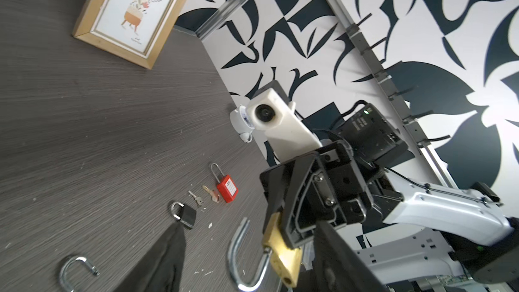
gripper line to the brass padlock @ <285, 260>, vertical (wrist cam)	53 millimeters down
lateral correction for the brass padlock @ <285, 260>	right
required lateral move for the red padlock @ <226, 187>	left
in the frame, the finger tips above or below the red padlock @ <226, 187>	below
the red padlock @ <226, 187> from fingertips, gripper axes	43 millimeters left / 261 millimeters down / 297 millimeters forward
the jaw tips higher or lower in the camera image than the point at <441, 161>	lower
